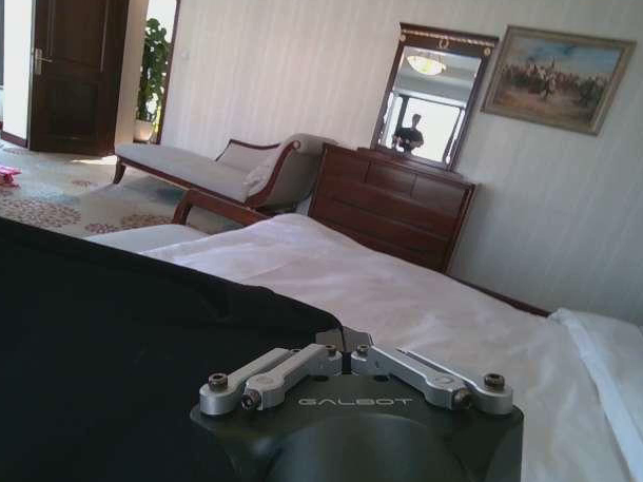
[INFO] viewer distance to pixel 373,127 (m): 3.4
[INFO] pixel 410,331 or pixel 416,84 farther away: pixel 416,84
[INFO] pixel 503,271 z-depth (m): 3.1
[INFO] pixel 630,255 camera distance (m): 2.8
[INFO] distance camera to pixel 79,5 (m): 4.0
